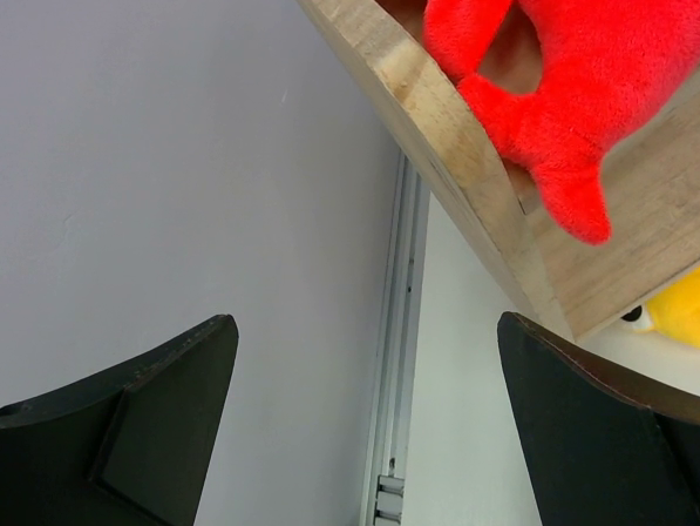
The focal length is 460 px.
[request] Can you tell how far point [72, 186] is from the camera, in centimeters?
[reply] 32.2 cm from the camera.
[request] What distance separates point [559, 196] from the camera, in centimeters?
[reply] Looks like 13.3 cm.
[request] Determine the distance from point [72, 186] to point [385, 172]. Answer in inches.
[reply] Close to 19.2 in.
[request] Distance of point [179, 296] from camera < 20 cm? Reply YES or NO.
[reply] NO
